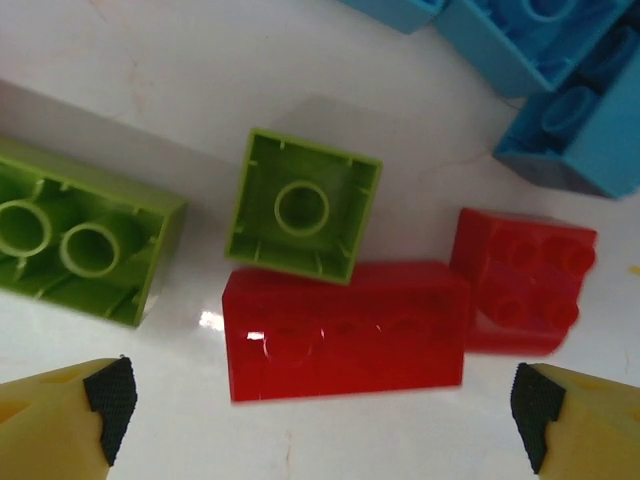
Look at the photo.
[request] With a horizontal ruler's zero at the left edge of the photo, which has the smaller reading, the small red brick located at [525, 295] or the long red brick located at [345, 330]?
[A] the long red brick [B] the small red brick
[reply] [A] the long red brick
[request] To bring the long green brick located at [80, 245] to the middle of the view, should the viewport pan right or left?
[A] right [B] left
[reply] [B] left
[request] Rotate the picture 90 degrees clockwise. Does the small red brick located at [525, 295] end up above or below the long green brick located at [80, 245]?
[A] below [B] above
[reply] [A] below
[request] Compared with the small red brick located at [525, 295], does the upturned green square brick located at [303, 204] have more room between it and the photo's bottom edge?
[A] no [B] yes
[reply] [B] yes
